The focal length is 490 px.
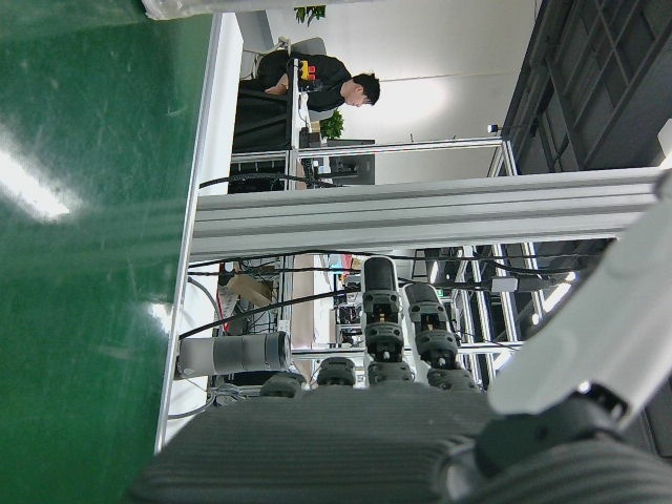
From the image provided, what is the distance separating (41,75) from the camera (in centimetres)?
18.0

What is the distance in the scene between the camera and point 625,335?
0.07 m

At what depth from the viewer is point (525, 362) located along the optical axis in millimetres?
75

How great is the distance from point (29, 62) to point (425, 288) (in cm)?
19.6

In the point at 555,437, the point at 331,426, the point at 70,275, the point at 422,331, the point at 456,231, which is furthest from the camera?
the point at 456,231

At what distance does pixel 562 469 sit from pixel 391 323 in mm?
153

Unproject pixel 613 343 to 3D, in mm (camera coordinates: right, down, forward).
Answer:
(38, 12, 67)

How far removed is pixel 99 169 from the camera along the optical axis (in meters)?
0.22

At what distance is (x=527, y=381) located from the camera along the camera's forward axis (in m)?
0.07

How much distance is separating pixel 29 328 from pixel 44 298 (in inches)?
0.51

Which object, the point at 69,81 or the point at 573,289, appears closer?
the point at 573,289

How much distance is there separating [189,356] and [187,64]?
26.62 inches

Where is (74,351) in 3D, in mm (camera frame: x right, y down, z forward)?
(-104, 38, 191)

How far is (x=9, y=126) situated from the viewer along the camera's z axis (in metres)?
0.16

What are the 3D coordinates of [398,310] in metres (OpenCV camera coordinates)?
(0.028, 0.025, 0.227)

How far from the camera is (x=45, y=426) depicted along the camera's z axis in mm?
172

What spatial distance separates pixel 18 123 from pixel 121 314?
0.321 ft

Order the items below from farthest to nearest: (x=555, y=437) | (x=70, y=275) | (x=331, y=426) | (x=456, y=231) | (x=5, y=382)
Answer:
(x=456, y=231) > (x=70, y=275) > (x=5, y=382) > (x=331, y=426) > (x=555, y=437)

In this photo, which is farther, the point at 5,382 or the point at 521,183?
the point at 521,183

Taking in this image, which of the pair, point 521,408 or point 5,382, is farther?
point 5,382

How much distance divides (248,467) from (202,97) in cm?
34.7

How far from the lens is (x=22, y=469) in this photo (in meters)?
0.16

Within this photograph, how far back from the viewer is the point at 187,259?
1.062 feet
